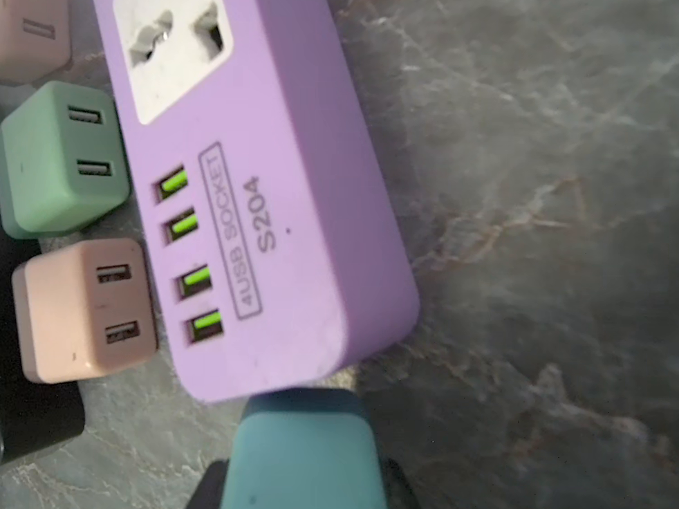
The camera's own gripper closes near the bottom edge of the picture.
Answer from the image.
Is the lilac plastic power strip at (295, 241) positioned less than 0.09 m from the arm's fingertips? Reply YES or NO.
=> YES.
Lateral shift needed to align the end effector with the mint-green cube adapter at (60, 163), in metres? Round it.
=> 0.07 m to the left.
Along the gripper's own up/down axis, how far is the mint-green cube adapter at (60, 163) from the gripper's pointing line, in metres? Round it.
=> 0.04 m up.
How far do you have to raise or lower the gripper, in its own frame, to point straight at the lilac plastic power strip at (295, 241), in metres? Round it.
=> 0.05 m up.
